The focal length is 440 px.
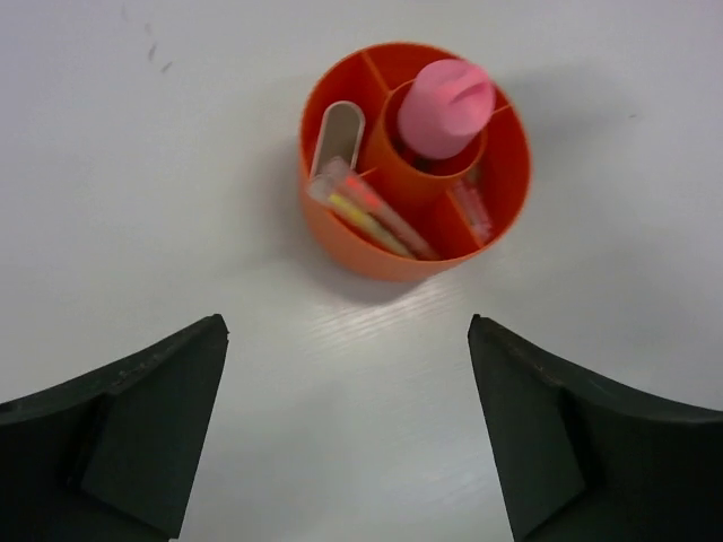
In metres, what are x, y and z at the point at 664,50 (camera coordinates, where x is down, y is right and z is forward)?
(-0.236, 0.319, 0.468)

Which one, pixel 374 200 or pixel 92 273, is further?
pixel 92 273

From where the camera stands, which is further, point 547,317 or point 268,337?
point 547,317

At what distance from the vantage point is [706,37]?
0.484 metres

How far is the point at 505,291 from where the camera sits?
14.51 inches

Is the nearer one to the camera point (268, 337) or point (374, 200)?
point (374, 200)

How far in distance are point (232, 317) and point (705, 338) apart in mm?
412

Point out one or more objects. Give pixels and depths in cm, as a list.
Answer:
- chunky pink capsule (444,107): 22.3 cm
- white stick (337,133): 29.9 cm

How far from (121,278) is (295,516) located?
0.679 ft

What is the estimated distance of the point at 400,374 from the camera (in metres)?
0.337

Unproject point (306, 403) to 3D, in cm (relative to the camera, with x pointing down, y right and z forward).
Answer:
(9.5, -4.3, 31.9)

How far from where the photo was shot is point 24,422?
0.201ft

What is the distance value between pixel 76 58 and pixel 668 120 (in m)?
0.547

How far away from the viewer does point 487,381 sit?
0.117 m

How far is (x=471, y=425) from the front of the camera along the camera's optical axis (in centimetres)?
33.8

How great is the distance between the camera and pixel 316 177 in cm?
25.7

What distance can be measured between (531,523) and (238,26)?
1.369 ft

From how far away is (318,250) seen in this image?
1.140 ft
